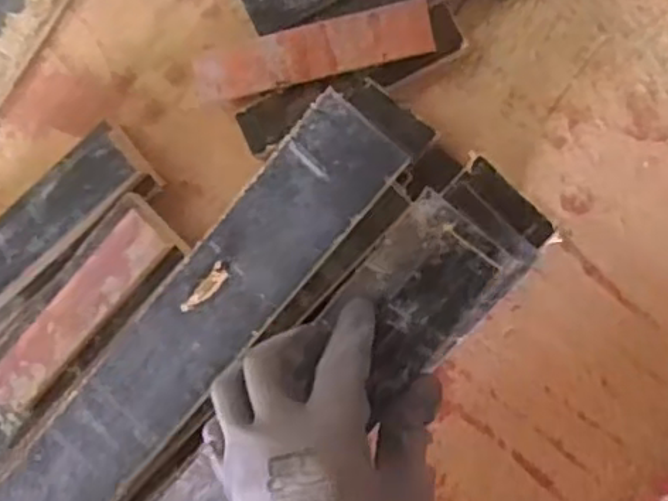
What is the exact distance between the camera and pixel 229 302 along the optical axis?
497 mm

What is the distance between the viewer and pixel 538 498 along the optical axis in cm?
54.4

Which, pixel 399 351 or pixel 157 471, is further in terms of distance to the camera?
pixel 157 471

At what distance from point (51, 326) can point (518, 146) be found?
0.34 meters

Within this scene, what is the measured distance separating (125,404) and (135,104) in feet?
0.73

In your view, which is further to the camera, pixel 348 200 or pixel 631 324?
pixel 631 324

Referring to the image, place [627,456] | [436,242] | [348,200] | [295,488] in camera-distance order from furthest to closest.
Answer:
[627,456] → [348,200] → [436,242] → [295,488]

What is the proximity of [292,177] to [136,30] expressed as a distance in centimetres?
20.9

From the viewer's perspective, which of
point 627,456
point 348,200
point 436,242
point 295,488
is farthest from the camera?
point 627,456

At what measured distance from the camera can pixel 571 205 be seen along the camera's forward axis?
53.8 centimetres

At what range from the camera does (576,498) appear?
53.7 cm

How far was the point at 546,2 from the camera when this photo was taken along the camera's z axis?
541 mm

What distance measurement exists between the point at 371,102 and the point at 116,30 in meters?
0.21

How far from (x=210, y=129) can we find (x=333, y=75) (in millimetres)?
107

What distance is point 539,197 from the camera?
543mm

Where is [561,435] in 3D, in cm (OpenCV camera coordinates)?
(15.2, 12.4, 53.8)

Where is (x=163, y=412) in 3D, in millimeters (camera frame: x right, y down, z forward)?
(-103, 98, 508)

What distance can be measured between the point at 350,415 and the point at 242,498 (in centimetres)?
7.0

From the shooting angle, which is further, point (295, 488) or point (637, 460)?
point (637, 460)

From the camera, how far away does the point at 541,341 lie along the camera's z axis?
542 mm

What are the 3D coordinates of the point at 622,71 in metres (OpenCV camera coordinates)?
(0.191, -0.119, 0.530)

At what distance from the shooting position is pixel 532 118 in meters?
0.54

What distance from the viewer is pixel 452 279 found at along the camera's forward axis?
42.4 cm
